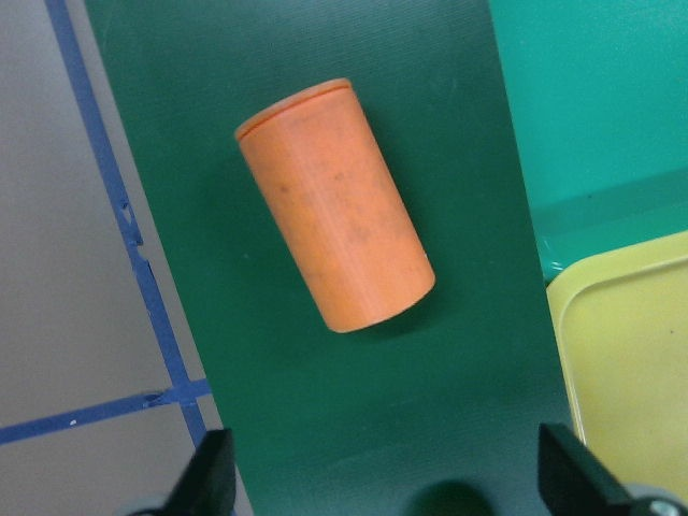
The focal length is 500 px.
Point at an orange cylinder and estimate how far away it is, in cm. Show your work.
Pixel: (335, 205)
Edges: (286, 98), (392, 318)
Span in the image = sqrt((392 - 286)**2 + (318 - 98)**2) = 244 px
True span ~ 8.3 cm
Distance from the camera = focal length * true span / span in the image = 500 * 8.3 / 244 = 17.0 cm
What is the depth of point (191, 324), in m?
0.209
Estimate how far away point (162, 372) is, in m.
0.288
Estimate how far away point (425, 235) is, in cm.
20.7
